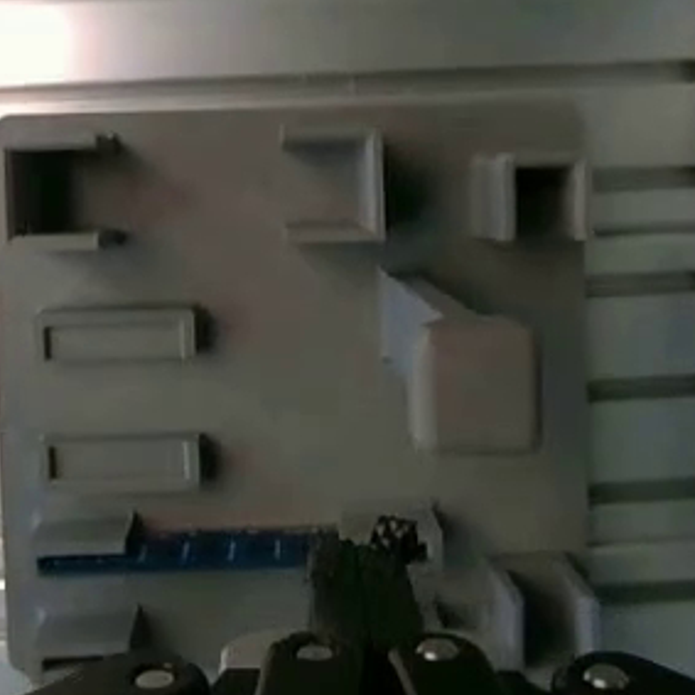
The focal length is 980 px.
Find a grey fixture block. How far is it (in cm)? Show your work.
Pixel: (526, 192)
Edges: (470, 198), (588, 198)
Size in the image = 588 - 470 = 118 px
Actual size ≈ 4.2 cm
Depth = focal length · actual size / size in the image = 980 · 4.2 / 118 = 34.9 cm
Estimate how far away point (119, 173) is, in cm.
35.2
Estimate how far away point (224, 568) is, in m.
0.331
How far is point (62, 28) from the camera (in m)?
0.356
